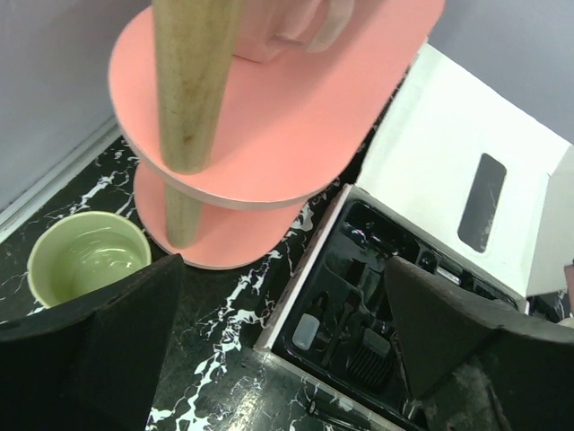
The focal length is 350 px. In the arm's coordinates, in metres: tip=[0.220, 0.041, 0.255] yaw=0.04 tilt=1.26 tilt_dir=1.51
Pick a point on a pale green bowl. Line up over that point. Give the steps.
Pale green bowl: pixel (92, 249)
Where the gripper would land: (217, 320)
Error right in the image ≈ -0.128 m
Error up in the image ≈ 0.060 m
Image right, in the arm's axes = (cos(yaw), sin(yaw)) = (cos(0.04), sin(0.04)) = (0.999, 0.040)
Image up, in the arm's axes = (-sin(yaw), cos(yaw)) = (-0.040, 0.999)
Move = error right · image right + error up · image up = -0.128 · (0.999, 0.040) + 0.060 · (-0.040, 0.999) = (-0.130, 0.055) m
Goal = tip + move = (0.220, 0.041) + (-0.130, 0.055) = (0.090, 0.096) m
Length of the move = √((-0.130)² + 0.055²) = 0.141 m
Lined up to begin with (within 0.02 m)? 0.141 ≥ 0.02, so no
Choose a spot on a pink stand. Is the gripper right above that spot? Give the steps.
Pink stand: pixel (300, 111)
Where the gripper would land: (217, 320)
Error right in the image ≈ 0.026 m
Error up in the image ≈ 0.127 m
Image right, in the arm's axes = (cos(yaw), sin(yaw)) = (cos(0.04), sin(0.04)) = (0.999, 0.040)
Image up, in the arm's axes = (-sin(yaw), cos(yaw)) = (-0.040, 0.999)
Move = error right · image right + error up · image up = 0.026 · (0.999, 0.040) + 0.127 · (-0.040, 0.999) = (0.021, 0.128) m
Goal = tip + move = (0.220, 0.041) + (0.021, 0.128) = (0.241, 0.169) m
Length of the move = √(0.021² + 0.128²) = 0.130 m
Lined up (within 0.02 m)? 0.130 ≥ 0.02, so no
